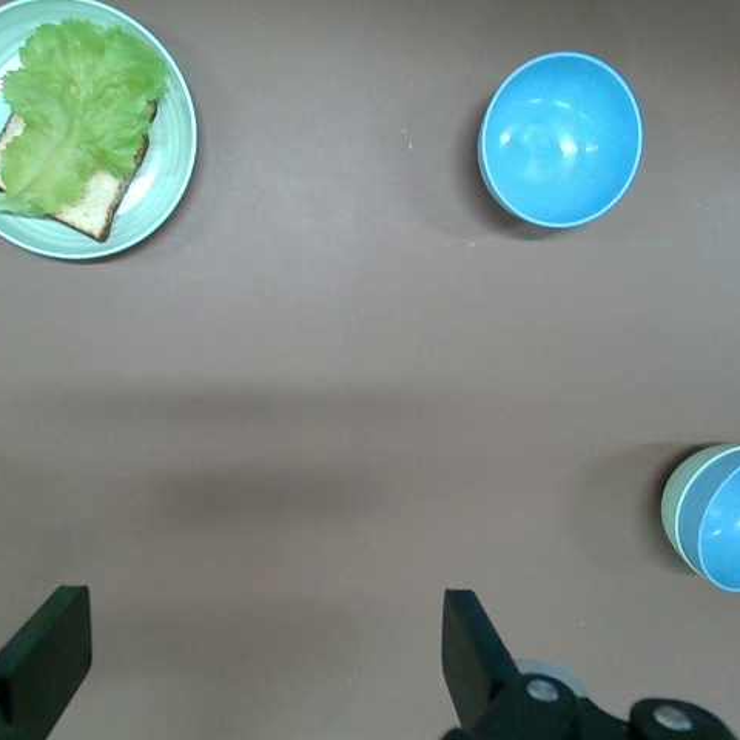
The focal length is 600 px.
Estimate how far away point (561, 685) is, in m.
0.105
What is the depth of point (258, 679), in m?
0.578
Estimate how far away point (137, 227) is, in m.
0.486
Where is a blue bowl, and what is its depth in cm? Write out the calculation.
Pixel: (560, 130)
Edge pixels: (487, 110), (636, 169)
Apparent span = sqrt((636 - 487)^2 + (169 - 110)^2) = 160 px
True span ≈ 13.1 cm
Distance = focal length * true span / apparent span = 600 * 13.1 / 160 = 49.1 cm
